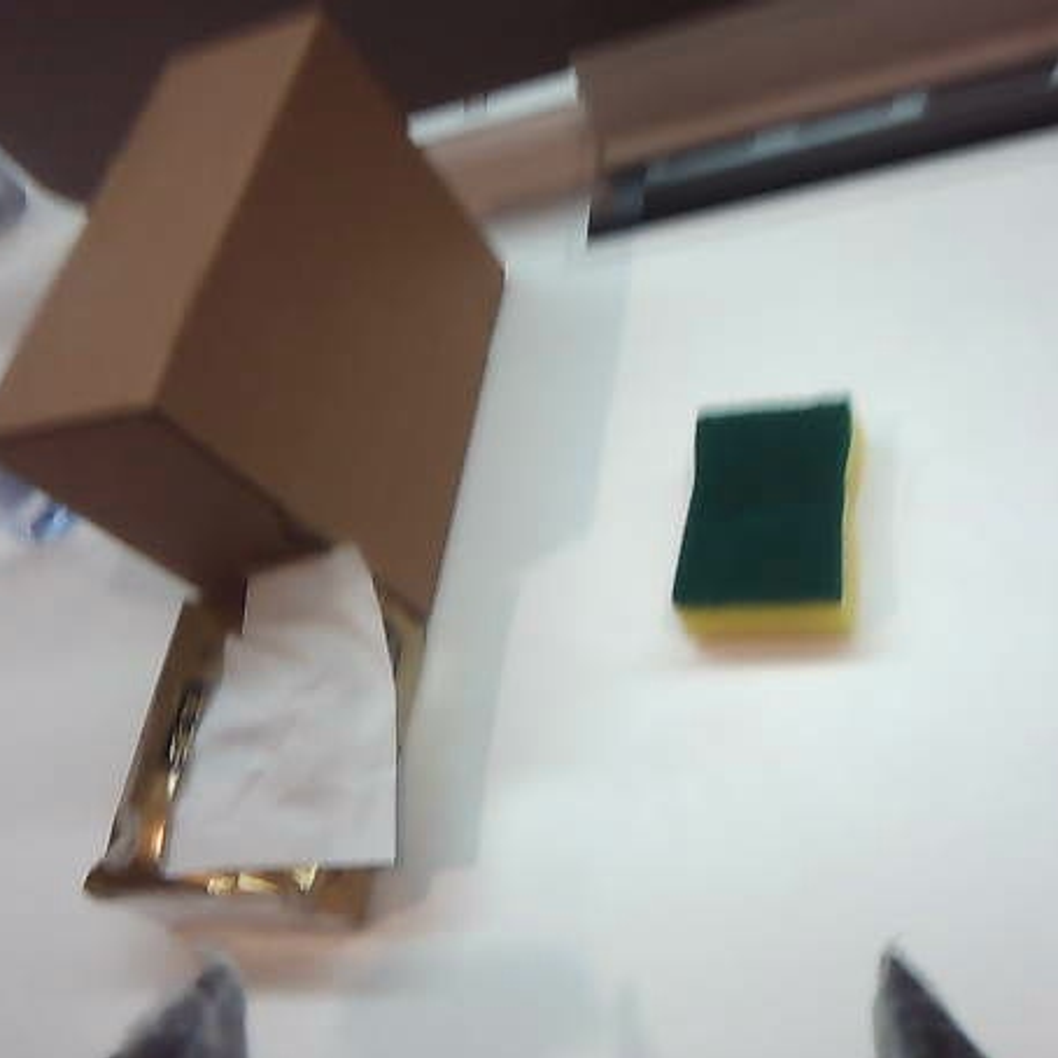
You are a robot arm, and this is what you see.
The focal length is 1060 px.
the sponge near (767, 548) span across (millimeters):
69
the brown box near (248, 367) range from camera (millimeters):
407
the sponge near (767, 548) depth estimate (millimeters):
428
